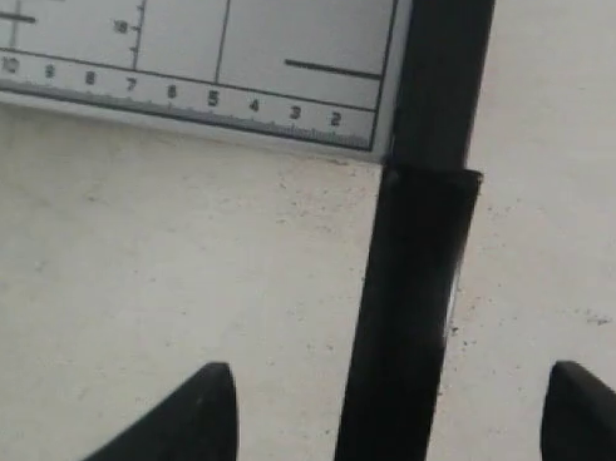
> Sideways distance, fingertips to the handle near (x=403, y=381)?
right: 0.2 cm
